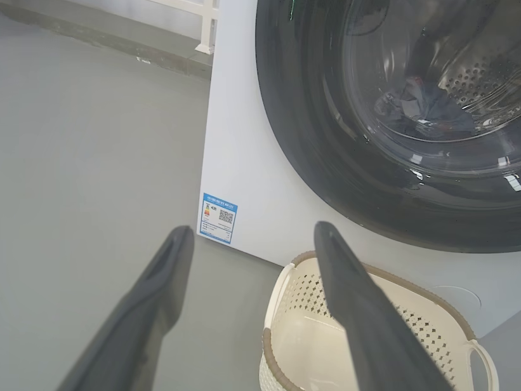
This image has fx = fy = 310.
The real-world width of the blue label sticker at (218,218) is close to seven centimetres.
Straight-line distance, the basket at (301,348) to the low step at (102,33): one hundred thirty-five centimetres.
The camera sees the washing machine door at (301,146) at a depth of forty-one centimetres.
